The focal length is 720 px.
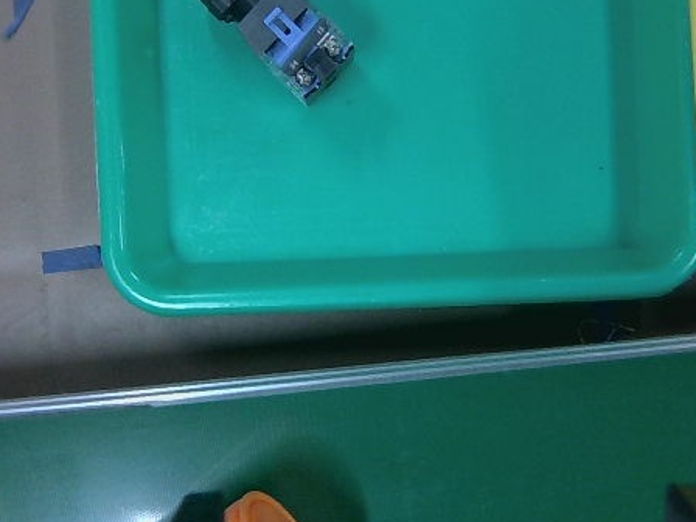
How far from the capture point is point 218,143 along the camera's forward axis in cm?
32.3

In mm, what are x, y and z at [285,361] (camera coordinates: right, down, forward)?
(-28, 45, 329)

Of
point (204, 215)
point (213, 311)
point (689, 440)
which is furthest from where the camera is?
point (204, 215)

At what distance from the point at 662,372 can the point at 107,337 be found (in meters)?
0.234

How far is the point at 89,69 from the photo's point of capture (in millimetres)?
327

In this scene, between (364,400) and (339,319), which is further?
(339,319)

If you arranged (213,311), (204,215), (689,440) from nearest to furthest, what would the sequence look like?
(689,440) < (213,311) < (204,215)

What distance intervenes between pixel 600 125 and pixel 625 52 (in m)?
0.033

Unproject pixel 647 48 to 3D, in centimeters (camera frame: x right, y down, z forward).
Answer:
(12.9, -9.1, 30.3)

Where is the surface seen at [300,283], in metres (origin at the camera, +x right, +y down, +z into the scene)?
(-0.020, 0.009, 0.304)

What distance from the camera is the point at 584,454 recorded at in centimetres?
25.5

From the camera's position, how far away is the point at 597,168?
0.314 meters

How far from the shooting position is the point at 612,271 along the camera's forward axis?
0.296 metres

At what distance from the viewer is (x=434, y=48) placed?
31.6 cm

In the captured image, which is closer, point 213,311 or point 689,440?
point 689,440

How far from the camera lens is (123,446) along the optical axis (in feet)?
0.870

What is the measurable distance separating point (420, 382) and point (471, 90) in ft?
0.444

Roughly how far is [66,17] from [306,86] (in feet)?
0.398

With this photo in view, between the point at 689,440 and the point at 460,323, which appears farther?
the point at 460,323

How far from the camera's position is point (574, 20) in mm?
311

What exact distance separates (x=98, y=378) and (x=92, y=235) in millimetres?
65

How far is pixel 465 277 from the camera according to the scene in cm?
30.0

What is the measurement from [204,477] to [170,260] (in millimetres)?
101
